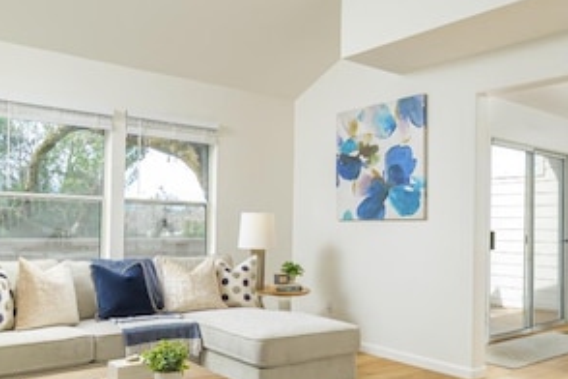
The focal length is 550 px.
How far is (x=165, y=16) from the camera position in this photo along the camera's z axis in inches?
168

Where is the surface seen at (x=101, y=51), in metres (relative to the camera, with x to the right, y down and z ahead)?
(-1.45, -1.08, 4.47)

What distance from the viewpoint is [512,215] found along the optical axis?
5.96 metres

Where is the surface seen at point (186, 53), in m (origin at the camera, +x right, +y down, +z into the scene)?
(-0.82, -1.13, 4.74)

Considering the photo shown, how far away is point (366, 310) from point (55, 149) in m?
2.97

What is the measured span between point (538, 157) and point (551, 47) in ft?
8.96

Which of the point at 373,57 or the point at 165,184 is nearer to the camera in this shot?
the point at 373,57

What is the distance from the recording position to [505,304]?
594 centimetres

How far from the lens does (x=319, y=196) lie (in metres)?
5.51

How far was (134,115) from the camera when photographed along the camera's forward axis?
15.5ft

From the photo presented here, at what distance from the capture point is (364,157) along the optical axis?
5030mm

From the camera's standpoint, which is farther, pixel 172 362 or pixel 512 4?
pixel 512 4

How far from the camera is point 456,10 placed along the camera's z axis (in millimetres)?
3393

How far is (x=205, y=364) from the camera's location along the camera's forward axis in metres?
3.64

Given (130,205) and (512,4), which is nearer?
(512,4)

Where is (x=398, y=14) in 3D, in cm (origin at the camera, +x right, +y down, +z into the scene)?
(77, -116, 376)

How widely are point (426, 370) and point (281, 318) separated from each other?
1405 mm

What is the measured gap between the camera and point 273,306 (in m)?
5.48

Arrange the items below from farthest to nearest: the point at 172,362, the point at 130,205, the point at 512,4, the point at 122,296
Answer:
the point at 130,205 → the point at 122,296 → the point at 512,4 → the point at 172,362

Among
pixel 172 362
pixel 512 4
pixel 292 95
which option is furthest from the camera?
pixel 292 95

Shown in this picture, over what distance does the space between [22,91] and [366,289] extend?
10.6 ft

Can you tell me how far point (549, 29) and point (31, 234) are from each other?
3.94 metres

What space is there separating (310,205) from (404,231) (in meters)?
1.26
